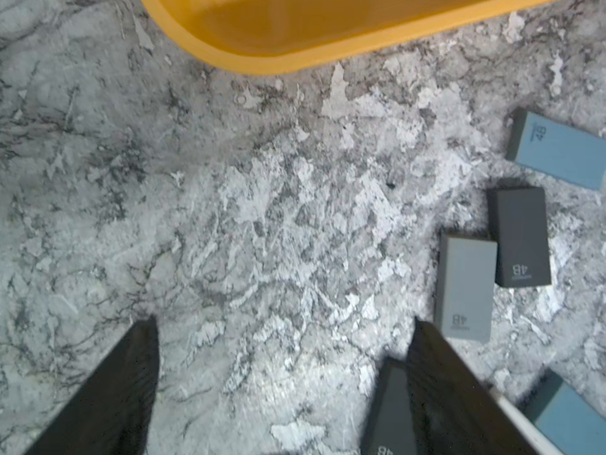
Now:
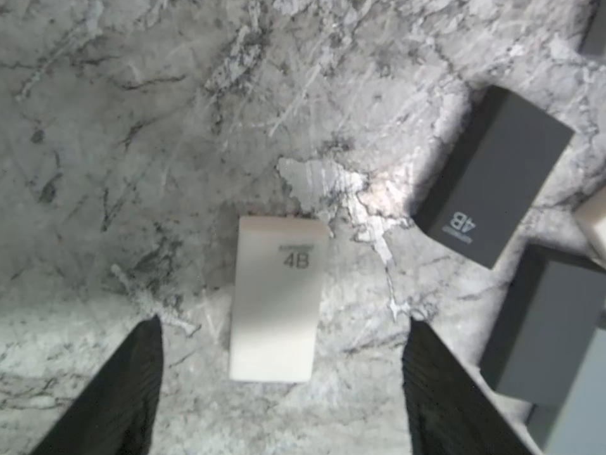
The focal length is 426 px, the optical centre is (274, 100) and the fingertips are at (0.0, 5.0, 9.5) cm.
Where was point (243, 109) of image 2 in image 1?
[245, 400]
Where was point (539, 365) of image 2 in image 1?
out of view
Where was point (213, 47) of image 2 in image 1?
[224, 368]
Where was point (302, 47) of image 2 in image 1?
[273, 358]
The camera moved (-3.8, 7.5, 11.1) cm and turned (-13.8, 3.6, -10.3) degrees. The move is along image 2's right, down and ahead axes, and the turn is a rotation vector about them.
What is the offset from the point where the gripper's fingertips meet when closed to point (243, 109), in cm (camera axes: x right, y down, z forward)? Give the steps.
In image 1: (245, 400)
Lens distortion: small, but non-square pixels can throw off triangulation
Estimated depth: about 11.7 cm
Right of the camera = (x - centre x) * depth / focal length = (243 - 274) * 11.7 / 426 = -0.9 cm
Down from the camera = (y - centre y) * depth / focal length = (109 - 100) * 11.7 / 426 = 0.2 cm
Offset = (right, down, depth) - fingertips = (-0.9, 0.2, 11.7) - (0.0, 5.0, 9.5) = (-0.9, -4.8, 2.2) cm
Between the fingers? no
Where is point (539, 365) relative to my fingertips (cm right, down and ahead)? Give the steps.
In image 1: out of view, so can't triangulate
Estimated depth: about 13.0 cm
Right of the camera: about 8.1 cm
Down from the camera: about 7.6 cm
Offset = (right, down, depth) - fingertips = (8.1, 7.6, 13.0) - (0.0, 5.0, 9.5) = (8.1, 2.6, 3.5) cm
Between the fingers? no
